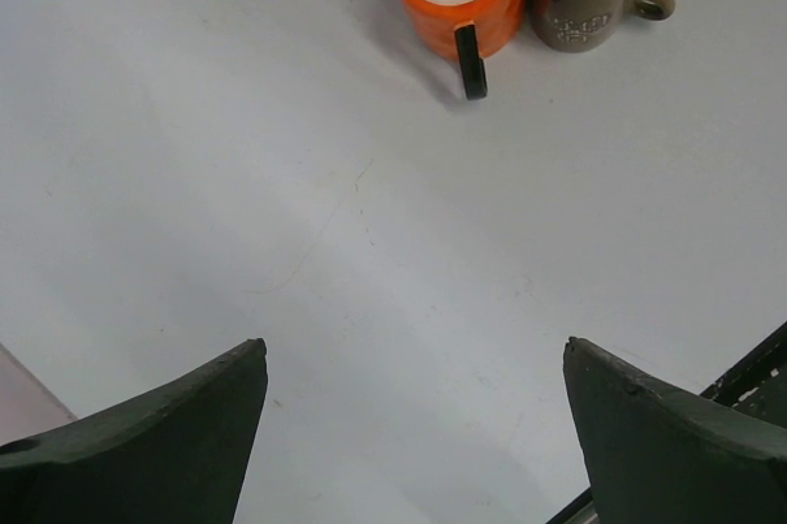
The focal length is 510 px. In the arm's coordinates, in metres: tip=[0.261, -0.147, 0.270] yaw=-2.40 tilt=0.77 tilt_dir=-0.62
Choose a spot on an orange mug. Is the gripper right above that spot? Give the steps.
Orange mug: pixel (466, 14)
Spot straight below the gripper: (484, 268)
Error right in the image ≈ -0.004 m
Error up in the image ≈ 0.158 m
Image right, in the arm's axes = (cos(yaw), sin(yaw)) = (cos(-2.40), sin(-2.40)) = (-0.737, -0.675)
Image up, in the arm's axes = (-sin(yaw), cos(yaw)) = (0.675, -0.737)
Move = error right × image right + error up × image up = -0.004 × (-0.737, -0.675) + 0.158 × (0.675, -0.737) = (0.110, -0.114) m
Target = tip + move = (0.261, -0.147) + (0.110, -0.114) = (0.371, -0.261) m
Distance to move = √(0.110² + (-0.114)²) = 0.158 m
Lined up (within 0.02 m)? 0.158 ≥ 0.02, so no
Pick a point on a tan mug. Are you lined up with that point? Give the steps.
Tan mug: pixel (579, 8)
Spot straight below the gripper: (484, 268)
Error right in the image ≈ 0.062 m
Error up in the image ≈ 0.163 m
Image right, in the arm's axes = (cos(yaw), sin(yaw)) = (cos(-2.40), sin(-2.40)) = (-0.737, -0.675)
Image up, in the arm's axes = (-sin(yaw), cos(yaw)) = (0.675, -0.737)
Move = error right × image right + error up × image up = 0.062 × (-0.737, -0.675) + 0.163 × (0.675, -0.737) = (0.064, -0.162) m
Target = tip + move = (0.261, -0.147) + (0.064, -0.162) = (0.325, -0.309) m
Distance to move = √(0.064² + (-0.162)²) = 0.174 m
Lined up (within 0.02 m)? 0.174 ≥ 0.02, so no
